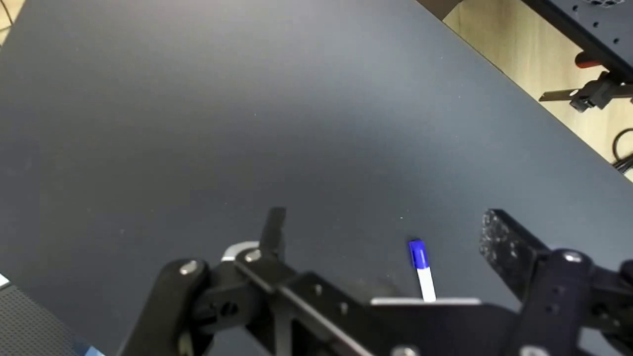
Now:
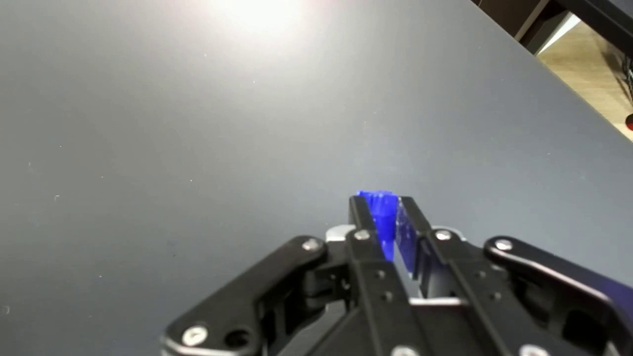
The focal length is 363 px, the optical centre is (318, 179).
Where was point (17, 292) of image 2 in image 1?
[119, 301]
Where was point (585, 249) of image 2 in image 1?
[527, 210]
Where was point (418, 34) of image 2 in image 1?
[388, 52]
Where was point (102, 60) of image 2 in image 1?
[116, 112]
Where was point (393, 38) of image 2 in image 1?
[367, 59]
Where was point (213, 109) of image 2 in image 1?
[227, 142]
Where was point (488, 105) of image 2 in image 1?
[452, 110]
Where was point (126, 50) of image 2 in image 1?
[134, 100]
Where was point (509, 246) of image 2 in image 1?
on the gripper
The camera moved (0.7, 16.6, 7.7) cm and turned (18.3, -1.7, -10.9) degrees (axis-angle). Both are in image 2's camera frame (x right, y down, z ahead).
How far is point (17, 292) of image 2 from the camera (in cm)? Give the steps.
Same point in image 1: (119, 301)
Lens distortion: small
Corrected for the turn = (119, 301) rotated by (-18.3, 1.7, 10.9) degrees = (68, 398)
Disparity in y = 398 - 292 = 106 px
Pixels from centre = 398 - 179 = 219 px
Depth = (focal length * move down - pixels from centre * move ahead) / disparity = (363 * 16.6 - 219 * 7.7) / 106 = (6025.8 - 1686.3) / 106 = 4339.5 / 106 = 40.9 cm
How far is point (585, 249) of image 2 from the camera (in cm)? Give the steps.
Same point in image 1: (527, 210)
Lens distortion: small
Corrected for the turn = (527, 210) rotated by (-18.3, 1.7, 10.9) degrees = (542, 383)
Disparity in y = 383 - 249 = 134 px
Pixels from centre = 383 - 179 = 204 px
Depth = (focal length * move down - pixels from centre * move ahead) / disparity = (363 * 16.6 - 204 * 7.7) / 134 = (6025.8 - 1570.8) / 134 = 4455 / 134 = 33.2 cm
